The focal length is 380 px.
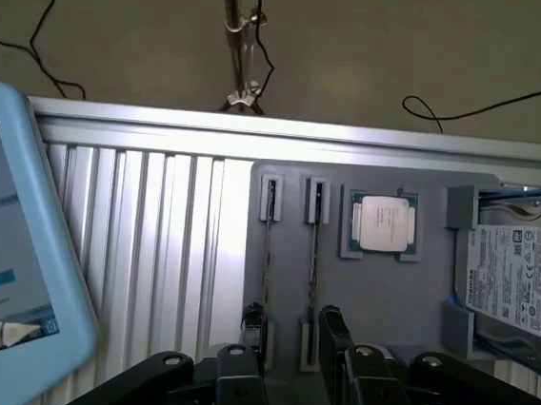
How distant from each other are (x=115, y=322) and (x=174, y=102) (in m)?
0.928

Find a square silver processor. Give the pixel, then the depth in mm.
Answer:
(381, 222), 291 mm

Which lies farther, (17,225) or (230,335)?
(230,335)

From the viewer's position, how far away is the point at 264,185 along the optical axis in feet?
0.909

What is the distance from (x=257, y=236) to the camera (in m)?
0.299

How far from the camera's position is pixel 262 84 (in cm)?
113.8

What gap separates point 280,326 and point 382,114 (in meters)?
1.005

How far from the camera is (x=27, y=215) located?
0.255 m

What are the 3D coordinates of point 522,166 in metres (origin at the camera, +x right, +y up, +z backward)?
(0.216, 0.031, -0.325)

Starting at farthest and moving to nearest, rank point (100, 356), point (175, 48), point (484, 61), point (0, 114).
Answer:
point (484, 61)
point (175, 48)
point (100, 356)
point (0, 114)

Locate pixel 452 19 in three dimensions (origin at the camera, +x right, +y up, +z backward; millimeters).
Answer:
(577, 580, -1200)

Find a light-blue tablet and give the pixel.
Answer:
[3,252]

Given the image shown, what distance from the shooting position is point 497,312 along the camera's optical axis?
245 mm

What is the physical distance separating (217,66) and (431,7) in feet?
2.308

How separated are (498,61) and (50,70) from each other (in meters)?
1.381

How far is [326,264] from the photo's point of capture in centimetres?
30.0

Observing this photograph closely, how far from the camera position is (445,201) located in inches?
12.07

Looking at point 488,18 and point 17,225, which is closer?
point 17,225

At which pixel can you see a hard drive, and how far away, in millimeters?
(518, 277), 229 millimeters

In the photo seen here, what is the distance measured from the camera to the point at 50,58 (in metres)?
1.097
